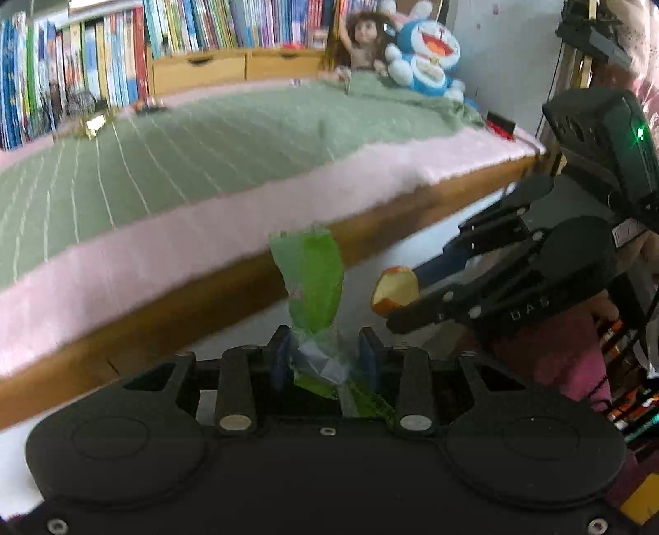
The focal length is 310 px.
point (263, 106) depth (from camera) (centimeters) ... 42.9
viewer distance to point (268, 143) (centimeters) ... 31.0
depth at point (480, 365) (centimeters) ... 8.1
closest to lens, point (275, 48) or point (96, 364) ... point (96, 364)
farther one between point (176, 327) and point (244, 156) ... point (244, 156)
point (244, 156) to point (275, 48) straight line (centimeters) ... 58.1
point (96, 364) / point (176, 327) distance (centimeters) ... 5.8
